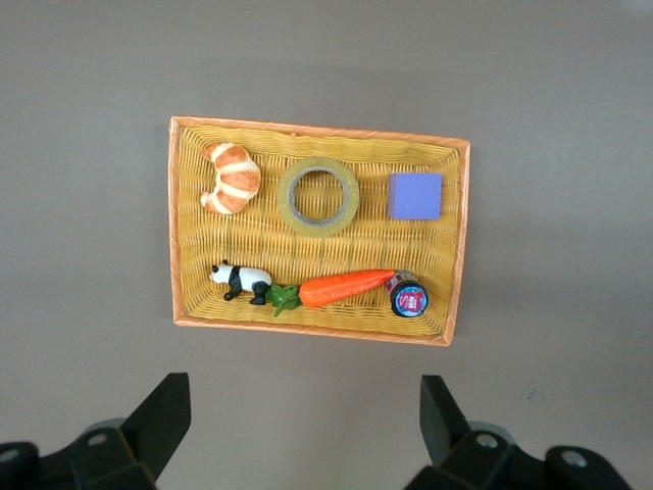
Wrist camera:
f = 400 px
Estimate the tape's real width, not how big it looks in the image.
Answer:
around 4.4 in
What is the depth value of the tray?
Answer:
around 20.3 in
